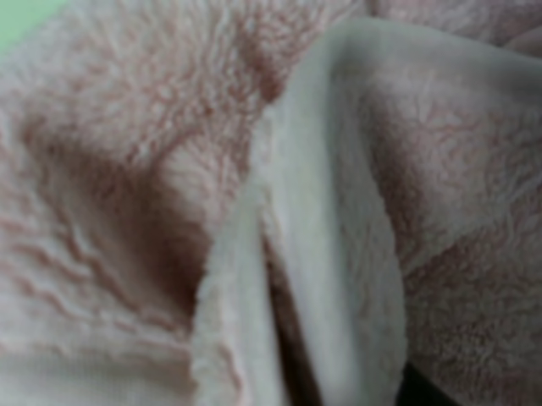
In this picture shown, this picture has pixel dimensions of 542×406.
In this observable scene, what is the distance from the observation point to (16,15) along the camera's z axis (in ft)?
0.544
